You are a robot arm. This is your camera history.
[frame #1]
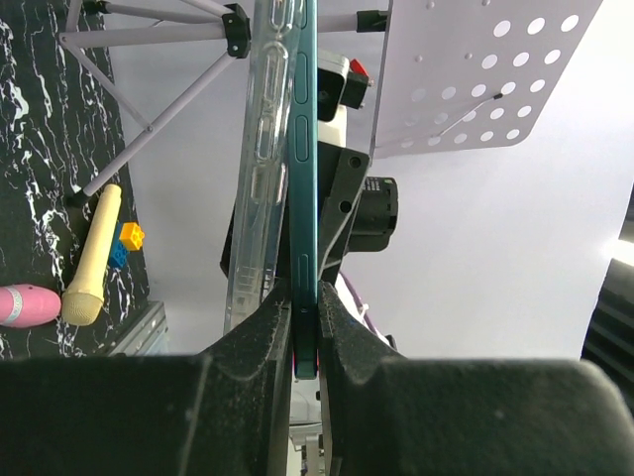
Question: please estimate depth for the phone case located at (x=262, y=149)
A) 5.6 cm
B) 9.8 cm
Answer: B

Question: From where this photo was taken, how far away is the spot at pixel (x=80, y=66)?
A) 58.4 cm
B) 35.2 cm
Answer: A

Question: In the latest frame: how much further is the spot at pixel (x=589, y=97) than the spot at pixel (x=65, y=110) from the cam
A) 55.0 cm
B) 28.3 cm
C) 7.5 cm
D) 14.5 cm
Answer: D

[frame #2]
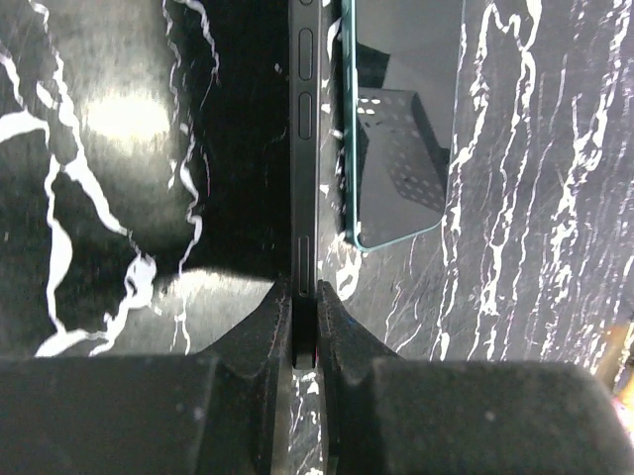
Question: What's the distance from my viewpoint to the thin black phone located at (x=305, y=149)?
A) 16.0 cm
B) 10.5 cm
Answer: B

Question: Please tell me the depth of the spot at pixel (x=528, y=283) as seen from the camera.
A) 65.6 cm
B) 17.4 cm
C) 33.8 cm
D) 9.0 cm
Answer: C

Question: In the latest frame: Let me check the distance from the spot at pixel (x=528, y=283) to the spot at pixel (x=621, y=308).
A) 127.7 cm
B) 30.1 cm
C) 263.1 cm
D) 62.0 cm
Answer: B

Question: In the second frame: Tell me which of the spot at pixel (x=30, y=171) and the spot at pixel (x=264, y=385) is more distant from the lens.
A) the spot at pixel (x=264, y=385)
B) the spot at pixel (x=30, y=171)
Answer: B

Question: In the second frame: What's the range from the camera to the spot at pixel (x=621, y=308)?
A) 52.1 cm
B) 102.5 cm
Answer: A

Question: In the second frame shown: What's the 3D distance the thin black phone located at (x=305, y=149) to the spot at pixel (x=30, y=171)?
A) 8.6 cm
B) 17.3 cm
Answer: A

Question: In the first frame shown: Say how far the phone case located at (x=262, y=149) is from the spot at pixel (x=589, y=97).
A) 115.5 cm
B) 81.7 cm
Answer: B

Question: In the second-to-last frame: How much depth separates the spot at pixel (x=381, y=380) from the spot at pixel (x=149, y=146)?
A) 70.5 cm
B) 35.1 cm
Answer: A

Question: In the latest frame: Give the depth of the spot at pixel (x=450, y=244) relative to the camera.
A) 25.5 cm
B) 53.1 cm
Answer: A

